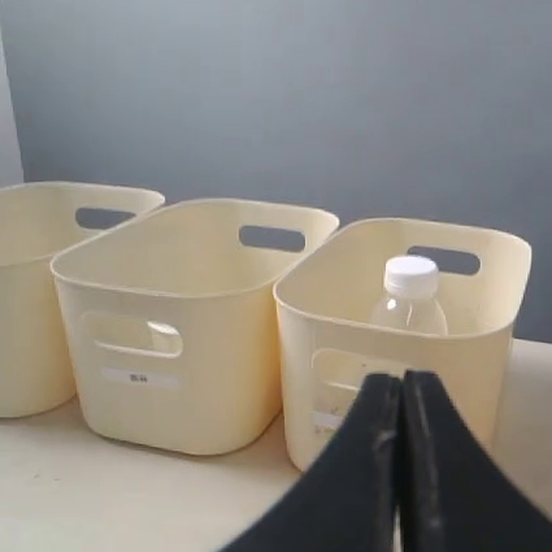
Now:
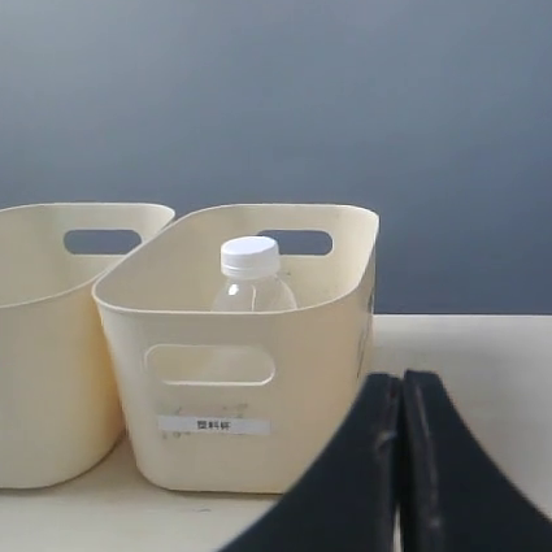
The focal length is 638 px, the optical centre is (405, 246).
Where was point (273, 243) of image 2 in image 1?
[433, 266]
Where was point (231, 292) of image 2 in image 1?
[390, 307]
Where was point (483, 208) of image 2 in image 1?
out of view
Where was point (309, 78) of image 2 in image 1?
[471, 98]
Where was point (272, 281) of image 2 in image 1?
[428, 301]
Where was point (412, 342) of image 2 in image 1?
[548, 373]
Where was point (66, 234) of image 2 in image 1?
[242, 228]
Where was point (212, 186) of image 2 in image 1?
[367, 192]
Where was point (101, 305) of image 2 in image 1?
[281, 305]
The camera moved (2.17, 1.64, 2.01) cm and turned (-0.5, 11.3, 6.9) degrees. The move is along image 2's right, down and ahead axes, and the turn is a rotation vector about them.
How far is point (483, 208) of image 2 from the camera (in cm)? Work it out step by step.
Match in image 1: out of view, so can't triangulate
Estimated depth ≈ 99.1 cm
